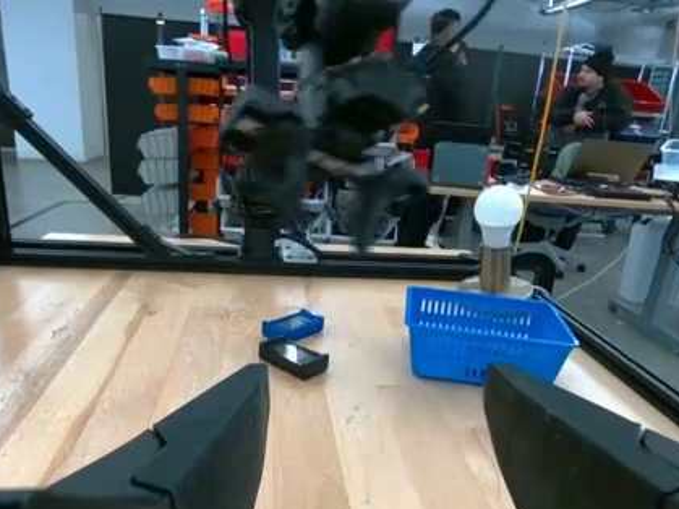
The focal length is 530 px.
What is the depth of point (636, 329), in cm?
294.0
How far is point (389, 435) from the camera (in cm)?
39.9
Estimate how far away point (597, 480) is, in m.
0.07
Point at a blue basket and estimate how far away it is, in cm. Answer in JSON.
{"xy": [464, 342], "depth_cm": 47.2}
